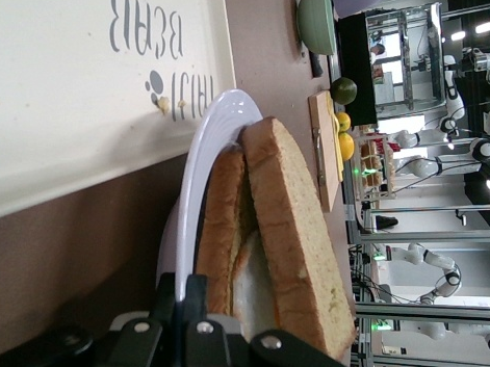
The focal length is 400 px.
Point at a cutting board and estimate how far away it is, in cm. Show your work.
Position in the image: (328, 180)
Edges: (320, 93), (331, 207)
Apparent span = √((331 - 320)² + (207 - 93)²) = 115 px
Actual span ≈ 23.6 cm
Distance = focal length · actual span / apparent span = 400 · 23.6 / 115 = 82.1 cm
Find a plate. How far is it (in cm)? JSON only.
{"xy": [233, 110], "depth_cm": 22.2}
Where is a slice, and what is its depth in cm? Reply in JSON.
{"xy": [312, 303], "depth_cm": 18.5}
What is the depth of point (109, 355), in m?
0.10
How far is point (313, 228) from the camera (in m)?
0.24
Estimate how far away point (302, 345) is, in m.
0.11
